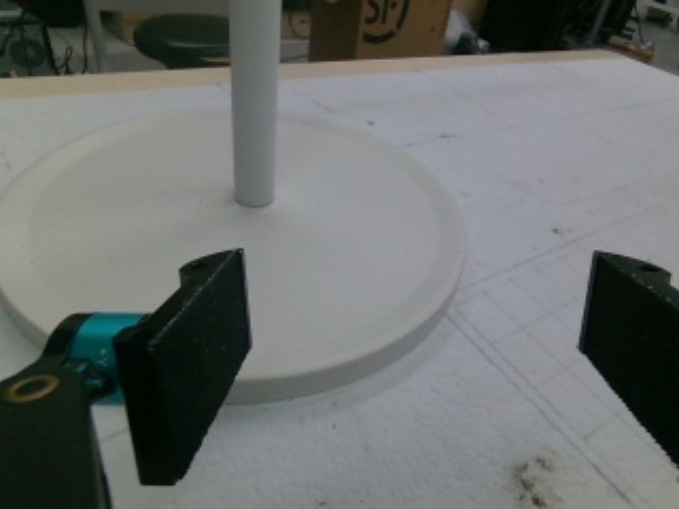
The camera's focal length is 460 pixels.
The spot at (x=56, y=170) appears at a camera distance of 22.6 centimetres.
The distance from the camera to the spot at (x=637, y=327) is 8.0 centimetres.
The distance from the camera to the spot at (x=289, y=240) comes out to 20.5 centimetres.
The spot at (x=338, y=166) and the spot at (x=289, y=240) sit about 7.4 centimetres from each other.
Measured from the camera, the closer of the spot at (x=548, y=412) and the spot at (x=338, y=166) is the spot at (x=548, y=412).
The spot at (x=650, y=325) has a depth from the camera of 7.7 centimetres.
From the lens, the spot at (x=387, y=164) is about 26.9 centimetres away.
